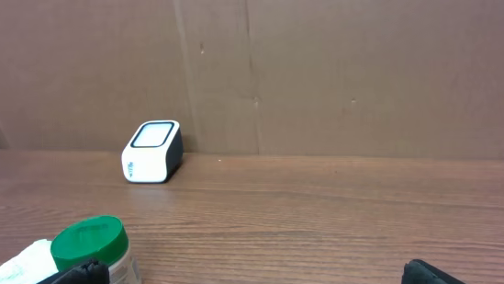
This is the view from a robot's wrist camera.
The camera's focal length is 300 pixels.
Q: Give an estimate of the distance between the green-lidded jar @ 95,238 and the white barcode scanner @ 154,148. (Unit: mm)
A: 290 millimetres
